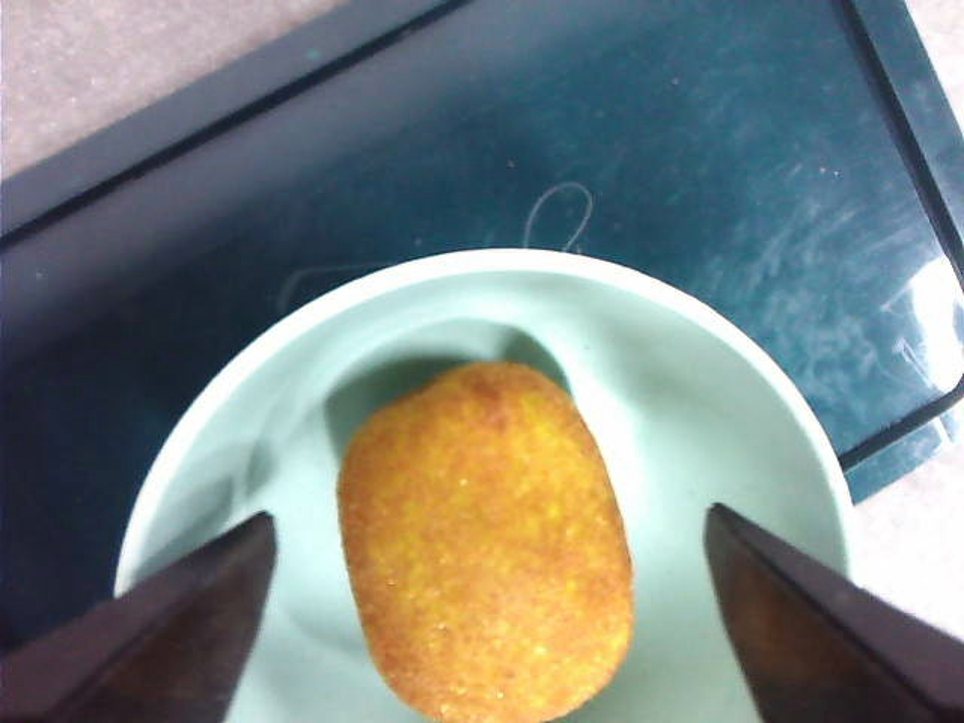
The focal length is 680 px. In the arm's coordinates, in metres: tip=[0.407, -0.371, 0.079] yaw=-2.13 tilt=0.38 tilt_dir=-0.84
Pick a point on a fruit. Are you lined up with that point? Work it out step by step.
Fruit: pixel (485, 539)
Spot straight below the gripper: (498, 527)
Error right in the image ≈ -0.003 m
Error up in the image ≈ -0.002 m
Image right, in the arm's axes = (cos(yaw), sin(yaw)) = (cos(-2.13), sin(-2.13)) = (-0.531, -0.848)
Image up, in the arm's axes = (-sin(yaw), cos(yaw)) = (0.848, -0.531)
Move = error right × image right + error up × image up = -0.003 × (-0.531, -0.848) + (-0.002) × (0.848, -0.531) = (0.000, 0.004) m
Goal = tip + move = (0.407, -0.371) + (0.000, 0.004) = (0.407, -0.367) m
Length of the move = √(0.000² + 0.004²) = 0.004 m
Lined up (within 0.02 m)? 0.004 < 0.02, so yes
